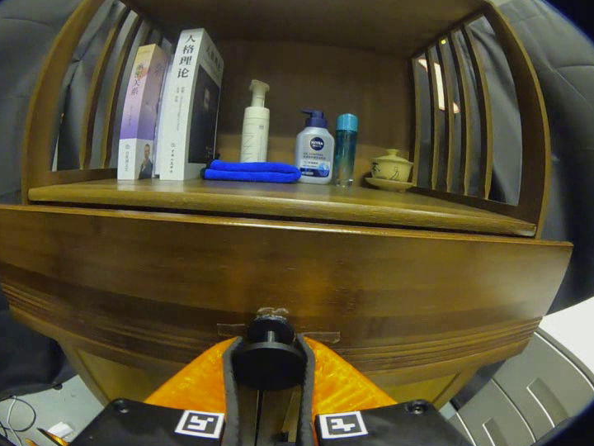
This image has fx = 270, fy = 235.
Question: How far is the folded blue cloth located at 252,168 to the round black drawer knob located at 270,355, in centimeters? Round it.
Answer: Estimated: 30 centimeters.

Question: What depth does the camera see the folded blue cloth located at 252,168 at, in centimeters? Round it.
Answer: I'd estimate 37 centimeters.

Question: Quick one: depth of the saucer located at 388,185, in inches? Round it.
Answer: Roughly 17 inches from the viewpoint.

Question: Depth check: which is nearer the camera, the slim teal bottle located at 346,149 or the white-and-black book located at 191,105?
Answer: I'd say the white-and-black book.

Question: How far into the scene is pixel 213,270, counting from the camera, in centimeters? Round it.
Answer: Close to 15 centimeters.

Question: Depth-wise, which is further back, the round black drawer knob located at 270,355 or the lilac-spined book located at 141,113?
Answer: I think the lilac-spined book.

